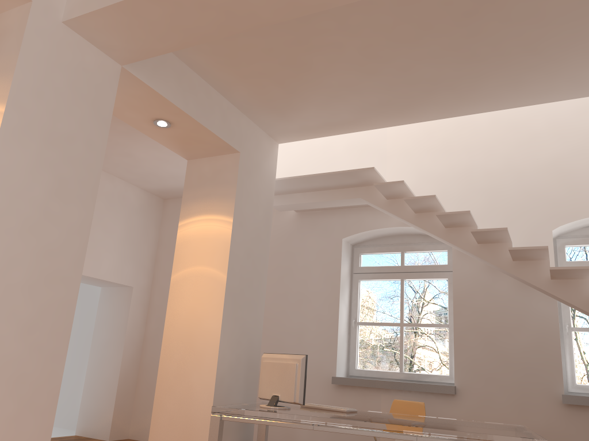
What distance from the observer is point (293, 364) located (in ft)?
13.1

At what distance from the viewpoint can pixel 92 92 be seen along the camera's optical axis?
331 centimetres

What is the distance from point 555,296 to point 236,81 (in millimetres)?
3343

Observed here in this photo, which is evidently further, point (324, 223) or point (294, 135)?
point (324, 223)

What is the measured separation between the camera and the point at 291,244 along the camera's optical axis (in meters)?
6.54

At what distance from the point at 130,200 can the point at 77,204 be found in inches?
162

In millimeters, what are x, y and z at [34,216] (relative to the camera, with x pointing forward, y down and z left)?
(2876, -21, 1464)

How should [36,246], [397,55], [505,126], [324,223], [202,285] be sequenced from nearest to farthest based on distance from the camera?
[36,246]
[397,55]
[202,285]
[505,126]
[324,223]

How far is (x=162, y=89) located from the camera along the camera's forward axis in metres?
3.91

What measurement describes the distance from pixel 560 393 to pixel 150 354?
5.04 meters

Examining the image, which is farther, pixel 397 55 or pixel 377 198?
pixel 377 198

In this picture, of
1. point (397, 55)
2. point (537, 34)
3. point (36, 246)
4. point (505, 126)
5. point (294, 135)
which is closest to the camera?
point (36, 246)

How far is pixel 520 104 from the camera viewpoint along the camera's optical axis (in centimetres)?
441

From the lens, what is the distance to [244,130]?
4934 mm

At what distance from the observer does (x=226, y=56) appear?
13.3ft

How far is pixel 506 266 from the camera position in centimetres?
467

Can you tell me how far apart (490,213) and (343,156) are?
1.96 meters

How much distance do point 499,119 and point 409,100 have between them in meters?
1.83

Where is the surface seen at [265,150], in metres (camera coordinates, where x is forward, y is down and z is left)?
(5.28, -0.72, 0.30)

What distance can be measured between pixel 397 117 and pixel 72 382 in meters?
6.11

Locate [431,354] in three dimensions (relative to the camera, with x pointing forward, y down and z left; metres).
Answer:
(7.40, 1.95, -1.98)

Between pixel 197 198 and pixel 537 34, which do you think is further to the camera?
pixel 197 198

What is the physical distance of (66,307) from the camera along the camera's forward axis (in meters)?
3.02
